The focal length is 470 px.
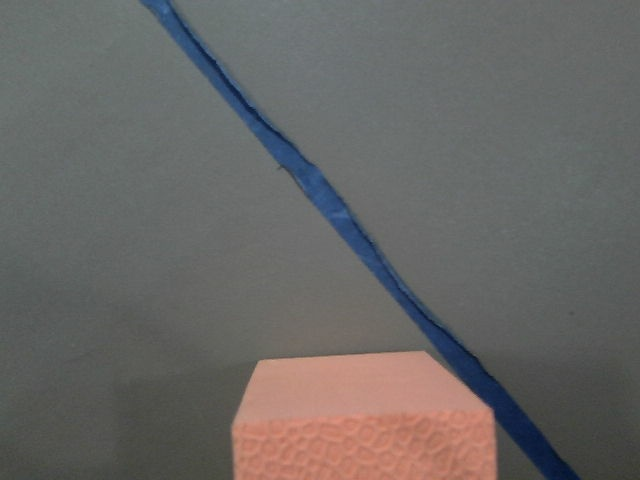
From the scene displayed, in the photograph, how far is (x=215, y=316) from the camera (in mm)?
167

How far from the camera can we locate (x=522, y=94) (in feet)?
0.577

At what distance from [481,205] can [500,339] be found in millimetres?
50

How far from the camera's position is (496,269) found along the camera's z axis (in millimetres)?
172

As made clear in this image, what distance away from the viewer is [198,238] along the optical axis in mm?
168

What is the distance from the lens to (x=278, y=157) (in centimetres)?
17.1

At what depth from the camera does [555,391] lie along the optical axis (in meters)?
0.172

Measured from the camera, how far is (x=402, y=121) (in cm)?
17.3

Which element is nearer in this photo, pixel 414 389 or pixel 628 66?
pixel 414 389

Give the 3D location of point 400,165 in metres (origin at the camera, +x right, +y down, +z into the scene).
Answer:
(0.030, -0.029, 0.172)

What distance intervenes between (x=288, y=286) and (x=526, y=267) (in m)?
0.089

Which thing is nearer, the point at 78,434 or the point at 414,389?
the point at 414,389

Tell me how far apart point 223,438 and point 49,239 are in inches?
3.69

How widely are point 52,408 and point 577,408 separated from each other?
18.9 centimetres

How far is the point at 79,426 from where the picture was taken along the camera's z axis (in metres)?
0.163

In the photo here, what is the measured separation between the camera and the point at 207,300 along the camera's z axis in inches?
6.58

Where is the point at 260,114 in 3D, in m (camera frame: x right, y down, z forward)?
(-0.022, -0.047, 0.170)

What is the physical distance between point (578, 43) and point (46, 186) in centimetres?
20.5

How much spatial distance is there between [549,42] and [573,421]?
143 millimetres

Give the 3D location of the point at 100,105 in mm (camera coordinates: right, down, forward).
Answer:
(-80, -50, 169)

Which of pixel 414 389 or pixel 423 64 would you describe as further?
pixel 423 64
